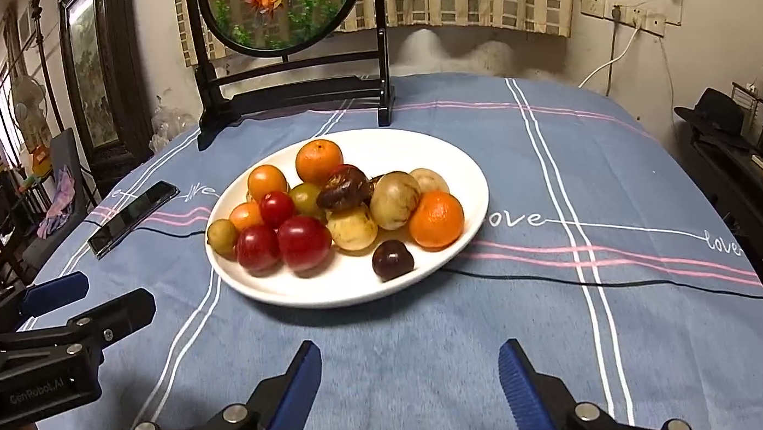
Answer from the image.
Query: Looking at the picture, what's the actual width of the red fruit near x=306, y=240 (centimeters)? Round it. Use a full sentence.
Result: In reality, the red fruit near x=306, y=240 is 4 cm wide.
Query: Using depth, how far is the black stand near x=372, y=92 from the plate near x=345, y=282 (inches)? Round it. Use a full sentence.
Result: The direct distance between the black stand near x=372, y=92 and the plate near x=345, y=282 works out to 15 in.
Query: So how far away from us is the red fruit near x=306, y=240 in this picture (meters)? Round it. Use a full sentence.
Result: The distance from the camera to the red fruit near x=306, y=240 is 0.23 m.
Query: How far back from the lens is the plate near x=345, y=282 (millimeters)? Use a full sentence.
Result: The estimated depth of the plate near x=345, y=282 from the camera is 244 mm.
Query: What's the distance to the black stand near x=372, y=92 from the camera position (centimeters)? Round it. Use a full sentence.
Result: The range from the camera to the black stand near x=372, y=92 is 51 cm.
